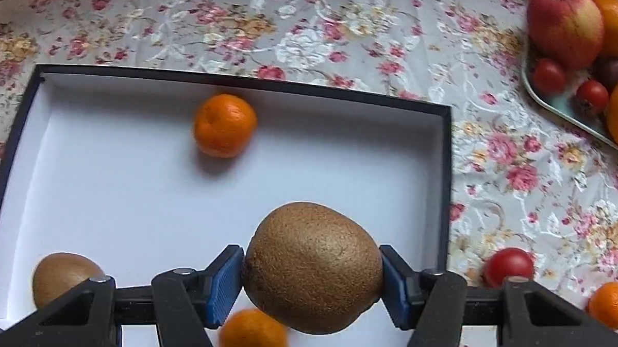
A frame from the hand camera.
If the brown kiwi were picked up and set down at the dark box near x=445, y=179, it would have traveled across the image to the right.
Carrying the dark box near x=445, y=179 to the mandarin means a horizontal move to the left in the frame.
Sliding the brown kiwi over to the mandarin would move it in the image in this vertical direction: up.
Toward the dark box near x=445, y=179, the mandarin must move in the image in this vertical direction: down.
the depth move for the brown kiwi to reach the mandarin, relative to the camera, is farther
